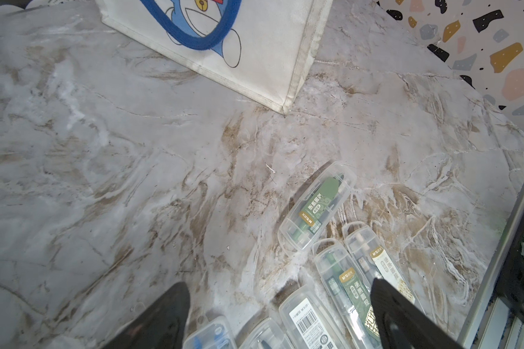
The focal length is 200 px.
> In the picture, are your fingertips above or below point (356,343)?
Above
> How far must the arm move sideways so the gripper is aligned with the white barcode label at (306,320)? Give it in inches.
1.0 in to the right
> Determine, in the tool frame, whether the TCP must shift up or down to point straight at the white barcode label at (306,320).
Down
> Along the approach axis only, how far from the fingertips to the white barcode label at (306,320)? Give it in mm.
About 62 mm
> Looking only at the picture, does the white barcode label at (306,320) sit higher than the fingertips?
No
